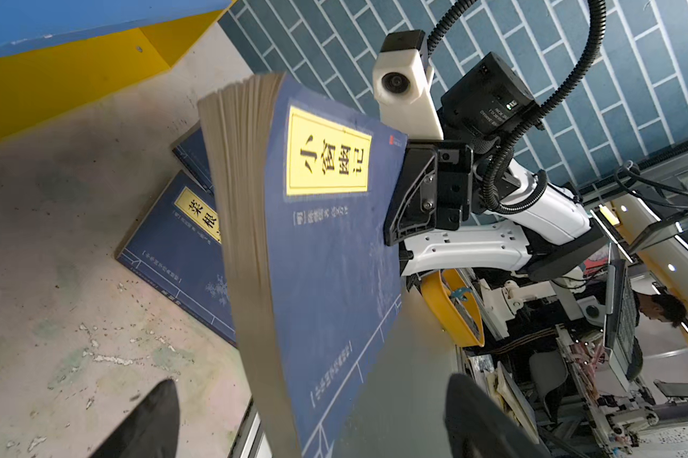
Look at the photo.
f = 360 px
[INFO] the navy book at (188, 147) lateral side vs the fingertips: Left.
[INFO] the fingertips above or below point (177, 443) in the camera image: Above.
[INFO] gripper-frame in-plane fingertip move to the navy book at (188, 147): Left by 15.9 cm; down by 8.5 cm.
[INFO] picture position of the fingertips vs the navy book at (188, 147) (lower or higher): Lower.
